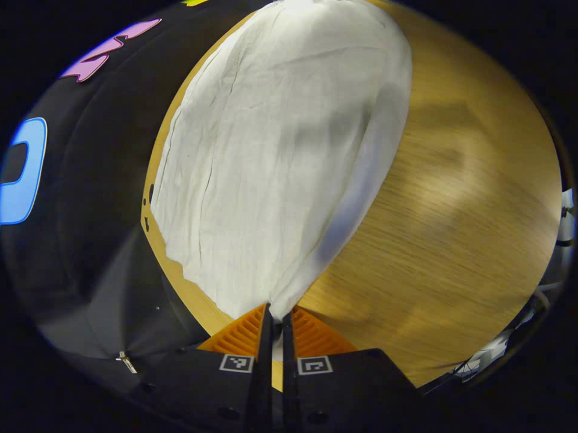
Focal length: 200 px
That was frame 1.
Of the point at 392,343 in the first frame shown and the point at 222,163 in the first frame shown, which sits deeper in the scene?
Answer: Probably the point at 222,163 in the first frame shown.
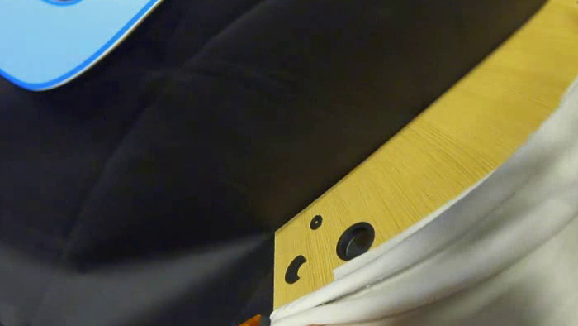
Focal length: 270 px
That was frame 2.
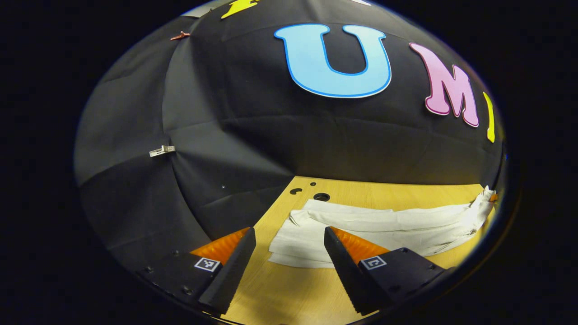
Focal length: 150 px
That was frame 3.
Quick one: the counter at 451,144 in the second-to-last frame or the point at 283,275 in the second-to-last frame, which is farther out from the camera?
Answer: Probably the point at 283,275 in the second-to-last frame.
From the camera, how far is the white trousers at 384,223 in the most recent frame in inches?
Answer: The camera is 11.3 in from the white trousers at 384,223 in the most recent frame.
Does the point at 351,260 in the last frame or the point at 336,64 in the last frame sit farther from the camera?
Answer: It would be the point at 336,64 in the last frame.
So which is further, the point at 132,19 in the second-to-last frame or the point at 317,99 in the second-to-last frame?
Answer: The point at 317,99 in the second-to-last frame is deeper.
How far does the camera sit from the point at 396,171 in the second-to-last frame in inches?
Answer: It's about 12.8 in away.
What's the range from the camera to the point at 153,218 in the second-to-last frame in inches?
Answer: Its depth is about 12.9 in.
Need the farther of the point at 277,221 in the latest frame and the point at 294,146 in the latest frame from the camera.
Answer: That's the point at 294,146 in the latest frame.
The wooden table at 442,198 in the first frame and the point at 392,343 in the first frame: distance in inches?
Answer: roughly 4.1 in
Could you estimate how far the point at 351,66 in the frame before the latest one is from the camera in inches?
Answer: Somewhere near 10.6 in.
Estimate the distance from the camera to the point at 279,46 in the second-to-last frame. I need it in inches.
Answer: Close to 9.4 in.
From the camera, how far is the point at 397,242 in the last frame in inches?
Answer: Somewhere near 8.5 in.
